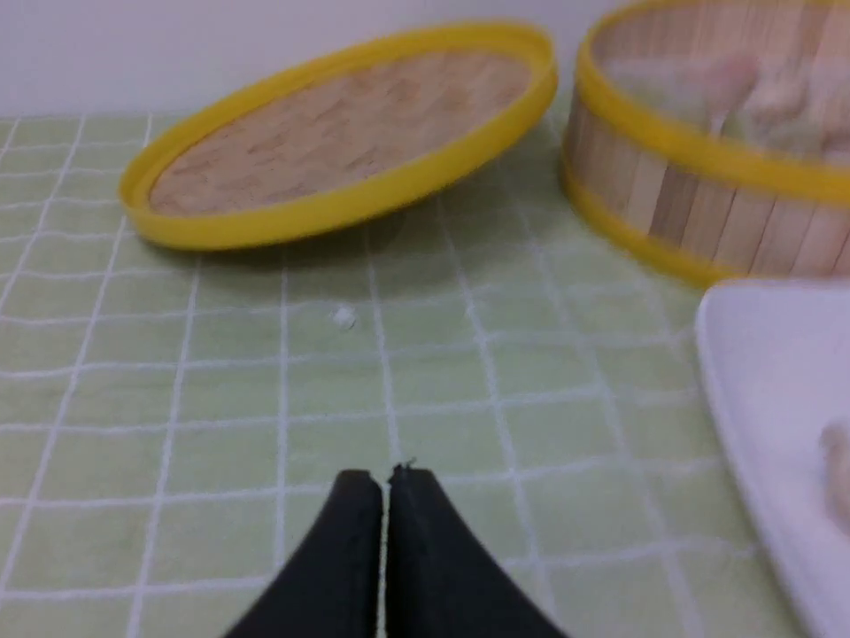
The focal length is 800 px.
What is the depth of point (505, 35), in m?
0.500
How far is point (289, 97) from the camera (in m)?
0.560
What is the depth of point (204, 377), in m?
0.371
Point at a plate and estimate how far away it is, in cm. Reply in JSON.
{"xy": [814, 348], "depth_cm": 37.9}
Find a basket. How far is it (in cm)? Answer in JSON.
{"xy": [338, 140], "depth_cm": 51.0}
